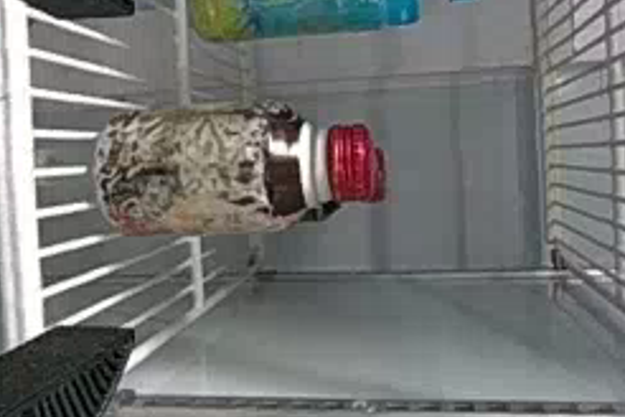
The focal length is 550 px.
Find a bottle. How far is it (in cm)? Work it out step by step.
Position in the image: (222, 169)
Edge pixels: (95, 176), (379, 161)
Span in pixels = sqrt((379 - 95)**2 + (176 - 161)**2) = 284 px
Physical span ~ 13.4 cm
Distance = focal length * physical span / span in pixels = 550 * 13.4 / 284 = 26.0 cm
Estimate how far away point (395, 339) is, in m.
0.339
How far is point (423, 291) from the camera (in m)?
0.460
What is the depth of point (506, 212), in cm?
53.3
